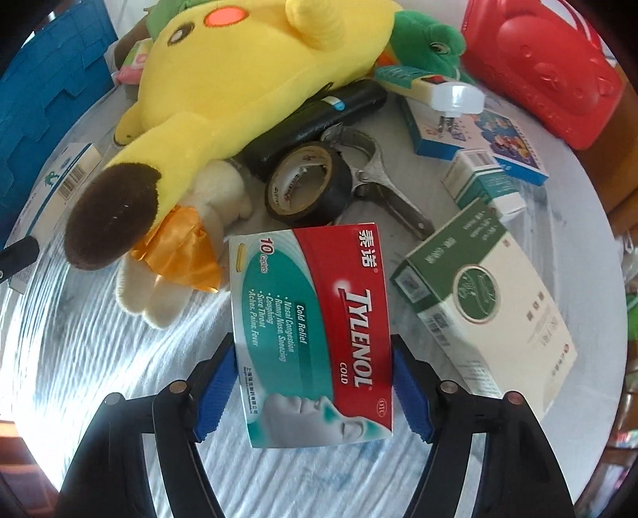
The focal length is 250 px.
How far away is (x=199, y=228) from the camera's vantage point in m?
0.119

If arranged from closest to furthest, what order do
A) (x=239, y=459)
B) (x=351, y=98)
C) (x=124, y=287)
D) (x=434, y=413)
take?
(x=434, y=413) → (x=124, y=287) → (x=239, y=459) → (x=351, y=98)

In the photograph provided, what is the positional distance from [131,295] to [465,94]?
254mm

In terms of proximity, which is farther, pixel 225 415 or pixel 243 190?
pixel 243 190

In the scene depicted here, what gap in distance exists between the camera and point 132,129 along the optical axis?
163 mm

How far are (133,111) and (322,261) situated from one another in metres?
0.235

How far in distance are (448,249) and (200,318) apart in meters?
0.149

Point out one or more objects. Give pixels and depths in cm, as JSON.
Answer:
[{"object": "Tylenol box", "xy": [315, 330], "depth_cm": 10.1}]

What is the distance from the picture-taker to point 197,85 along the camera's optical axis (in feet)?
0.303

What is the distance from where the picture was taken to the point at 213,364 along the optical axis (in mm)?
86

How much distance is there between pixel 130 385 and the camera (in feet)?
0.408

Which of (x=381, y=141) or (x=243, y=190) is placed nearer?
(x=243, y=190)

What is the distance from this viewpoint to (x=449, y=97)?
0.419 ft

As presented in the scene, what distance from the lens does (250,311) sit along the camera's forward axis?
0.104 m

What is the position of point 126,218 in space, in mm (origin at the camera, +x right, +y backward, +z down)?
(-69, -69, -20)

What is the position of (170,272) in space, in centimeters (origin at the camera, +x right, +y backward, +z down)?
(-7.1, -10.5, 0.0)

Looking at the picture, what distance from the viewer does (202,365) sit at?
0.084 meters

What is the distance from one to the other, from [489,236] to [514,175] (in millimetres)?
141
